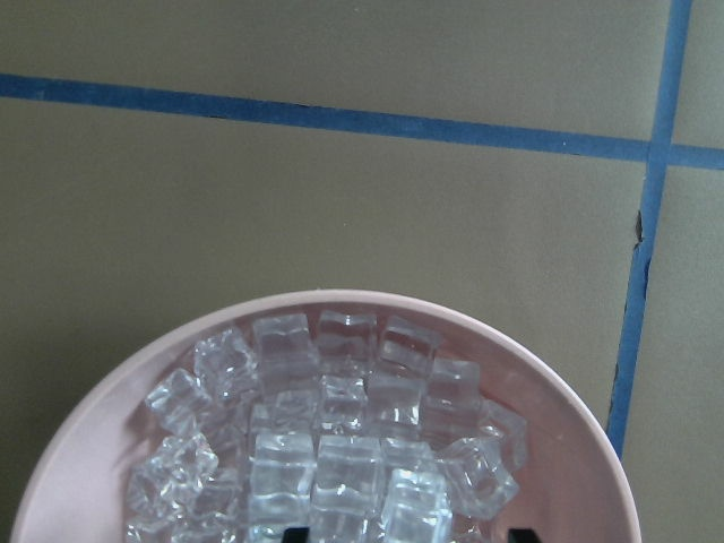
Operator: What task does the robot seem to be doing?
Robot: Picking up or scooping clear cubes
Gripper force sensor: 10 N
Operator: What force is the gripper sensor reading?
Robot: The gripper force sensor reads 10 N.
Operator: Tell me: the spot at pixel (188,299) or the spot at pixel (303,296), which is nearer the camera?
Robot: The spot at pixel (303,296) is nearer the lens.
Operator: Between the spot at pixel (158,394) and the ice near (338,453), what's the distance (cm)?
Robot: The distance is about 7.2 centimeters.
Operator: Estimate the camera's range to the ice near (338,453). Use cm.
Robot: Roughly 20.4 centimeters from the viewpoint.
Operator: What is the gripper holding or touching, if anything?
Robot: Unclear, possibly some clear cubes
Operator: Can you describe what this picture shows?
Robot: A pale pink bowl full of clear, ice-like pieces sits on a brownish surface marked with strips of blue tape, with two dark tips showing at the bottom edge.
